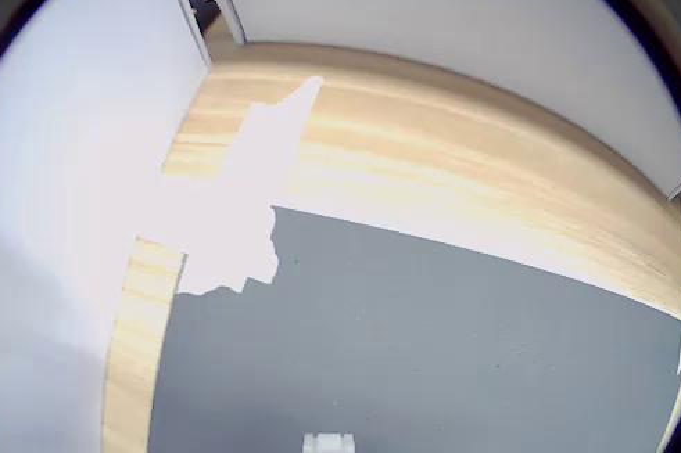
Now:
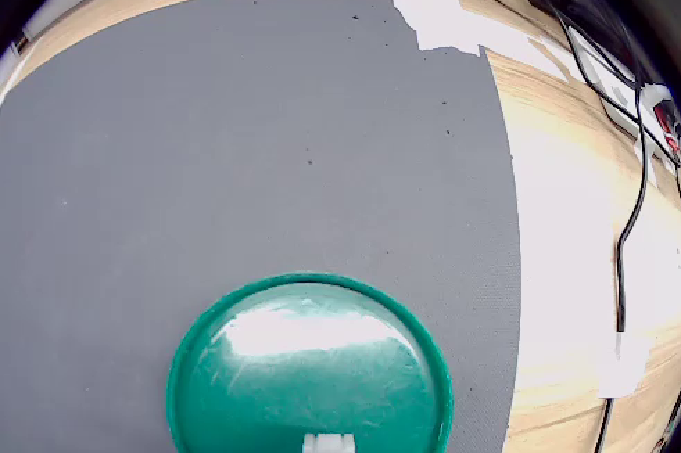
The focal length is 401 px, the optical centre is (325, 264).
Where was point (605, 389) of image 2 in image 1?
out of view
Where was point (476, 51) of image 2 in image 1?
out of view
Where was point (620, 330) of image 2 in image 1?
out of view
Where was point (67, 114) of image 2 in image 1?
[571, 422]
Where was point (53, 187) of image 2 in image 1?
out of view
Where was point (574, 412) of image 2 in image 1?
out of view
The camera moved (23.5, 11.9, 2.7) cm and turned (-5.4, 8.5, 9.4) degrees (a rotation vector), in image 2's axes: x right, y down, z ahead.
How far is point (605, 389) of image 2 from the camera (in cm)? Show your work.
Match in image 1: out of view, so can't triangulate
Depth by eye ≈ 11.0 cm
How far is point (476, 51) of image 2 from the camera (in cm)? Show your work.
Match in image 1: out of view, so can't triangulate
Depth by eye ≈ 13.4 cm
